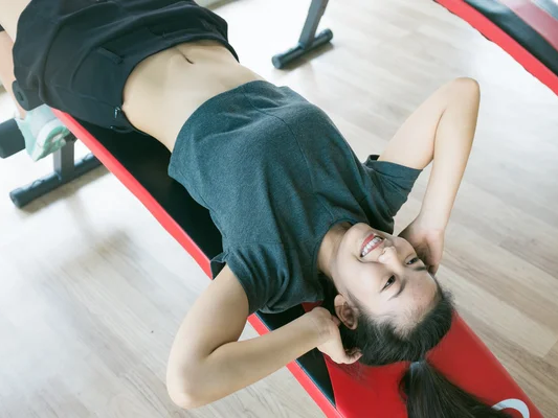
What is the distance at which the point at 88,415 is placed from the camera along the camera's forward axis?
136 cm

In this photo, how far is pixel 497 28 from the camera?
147 centimetres

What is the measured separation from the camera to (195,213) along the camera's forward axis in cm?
125

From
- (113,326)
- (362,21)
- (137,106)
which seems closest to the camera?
(137,106)

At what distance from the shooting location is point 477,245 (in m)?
1.72

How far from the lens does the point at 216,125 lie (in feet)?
3.78

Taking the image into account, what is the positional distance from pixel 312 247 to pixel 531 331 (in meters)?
0.81

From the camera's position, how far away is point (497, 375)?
3.74ft

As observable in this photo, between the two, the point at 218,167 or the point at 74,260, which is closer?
the point at 218,167

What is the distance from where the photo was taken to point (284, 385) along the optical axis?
4.73ft

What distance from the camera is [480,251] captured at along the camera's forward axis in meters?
1.70

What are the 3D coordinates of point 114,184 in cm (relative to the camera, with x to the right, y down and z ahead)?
(-55, -8, 188)

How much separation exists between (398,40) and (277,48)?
0.55 metres

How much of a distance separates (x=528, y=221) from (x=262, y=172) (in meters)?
1.09

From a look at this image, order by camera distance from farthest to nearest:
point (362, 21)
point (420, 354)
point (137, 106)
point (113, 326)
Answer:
1. point (362, 21)
2. point (113, 326)
3. point (137, 106)
4. point (420, 354)

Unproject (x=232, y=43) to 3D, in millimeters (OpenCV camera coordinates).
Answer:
(-198, -713, 2416)

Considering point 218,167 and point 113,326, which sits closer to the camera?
point 218,167

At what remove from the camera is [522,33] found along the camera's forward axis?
56.9 inches

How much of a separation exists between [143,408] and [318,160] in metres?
0.76

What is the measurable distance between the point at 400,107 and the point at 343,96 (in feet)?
0.74

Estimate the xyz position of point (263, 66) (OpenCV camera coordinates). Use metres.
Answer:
(-0.06, -0.59, 2.32)

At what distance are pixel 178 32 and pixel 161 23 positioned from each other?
1.8 inches

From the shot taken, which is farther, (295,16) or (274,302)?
(295,16)
